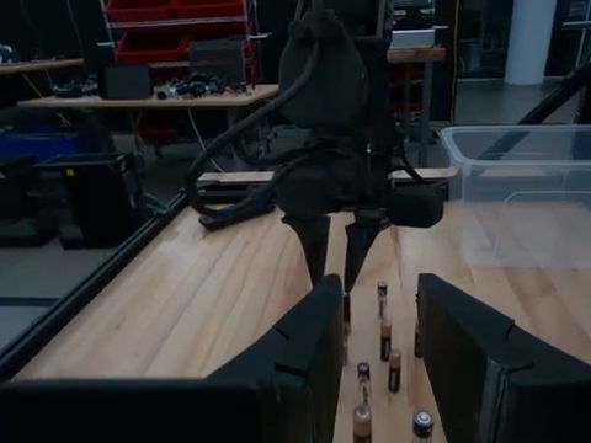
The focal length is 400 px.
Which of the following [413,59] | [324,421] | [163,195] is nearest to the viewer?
[324,421]

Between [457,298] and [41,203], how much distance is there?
295.6 cm

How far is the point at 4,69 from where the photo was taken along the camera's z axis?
297.6cm

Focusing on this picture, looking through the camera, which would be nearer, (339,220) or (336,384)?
(336,384)

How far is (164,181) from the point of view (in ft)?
11.070

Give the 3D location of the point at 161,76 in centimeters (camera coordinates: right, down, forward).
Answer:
(-108.6, -119.1, 340.7)

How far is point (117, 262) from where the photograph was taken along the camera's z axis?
1.932ft

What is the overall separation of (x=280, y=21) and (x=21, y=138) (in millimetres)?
2125

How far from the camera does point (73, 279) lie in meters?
2.217

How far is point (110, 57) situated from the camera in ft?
12.258

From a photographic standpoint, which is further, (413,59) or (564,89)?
(413,59)

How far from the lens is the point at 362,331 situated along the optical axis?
422 mm

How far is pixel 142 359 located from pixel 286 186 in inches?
9.67

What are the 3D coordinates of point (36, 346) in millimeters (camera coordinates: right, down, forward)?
(-273, 133, 450)

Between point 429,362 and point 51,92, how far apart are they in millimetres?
3946

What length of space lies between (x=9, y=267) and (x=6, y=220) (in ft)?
1.251

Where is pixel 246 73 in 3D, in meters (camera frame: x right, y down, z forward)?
(-0.363, -1.137, 3.112)

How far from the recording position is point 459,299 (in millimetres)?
83

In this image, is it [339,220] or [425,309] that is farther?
[339,220]

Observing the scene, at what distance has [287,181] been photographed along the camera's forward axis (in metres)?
0.318

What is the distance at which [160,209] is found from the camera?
726mm

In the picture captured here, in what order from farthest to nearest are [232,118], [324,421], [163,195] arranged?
[163,195], [232,118], [324,421]

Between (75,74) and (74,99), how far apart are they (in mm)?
752
